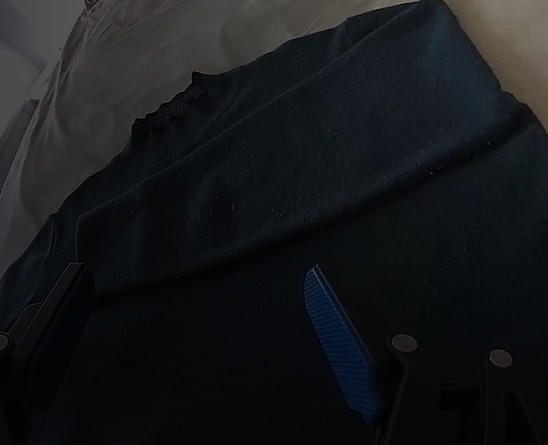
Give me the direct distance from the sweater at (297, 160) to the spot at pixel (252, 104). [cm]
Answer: 9.1cm
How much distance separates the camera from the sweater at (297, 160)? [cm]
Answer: 25.3cm
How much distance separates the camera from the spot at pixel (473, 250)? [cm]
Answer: 16.9cm
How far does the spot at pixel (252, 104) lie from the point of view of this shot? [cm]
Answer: 31.1cm
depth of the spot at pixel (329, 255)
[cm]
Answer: 21.5cm
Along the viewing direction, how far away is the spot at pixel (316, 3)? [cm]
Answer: 33.8cm
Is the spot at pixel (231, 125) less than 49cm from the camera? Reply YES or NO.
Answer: YES
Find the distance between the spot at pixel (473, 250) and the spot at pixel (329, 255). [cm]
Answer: 8.5cm
